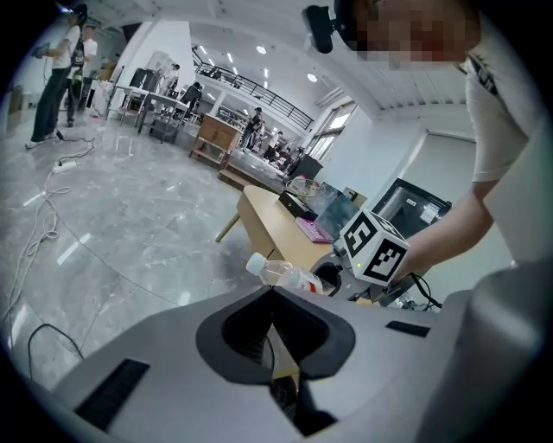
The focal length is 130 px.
**Question:** How far does the point at 344,151 lie from the point of view of this shot? No need to be exact. Write numbers in words.
**Answer:** Two hundred sixty-six centimetres.

**Question:** Am I right that the point at 308,131 is closer to the camera than the point at 295,203, or not? Write 1 for yes and 0 for no.
**Answer:** 0

**Question:** Camera-to-point at 369,157 range? No need to be exact. Write numbers in words.
**Answer:** One hundred eighty-eight centimetres.

**Question:** How far into the scene is the point at 207,151, counting from the camera? No need to be exact. Write numbers in words.
**Answer:** Two hundred seven centimetres.

**Question:** What margin of depth does the point at 197,147 have over the point at 320,255? No need to be exact. Write numbers in words.
**Answer:** One hundred forty centimetres.

**Question:** How far would I have to move to get from the point at 369,157 to the point at 308,131 in a straight line? No need to be exact. Write numbers in words.
**Answer:** Five hundred eighty-seven centimetres.

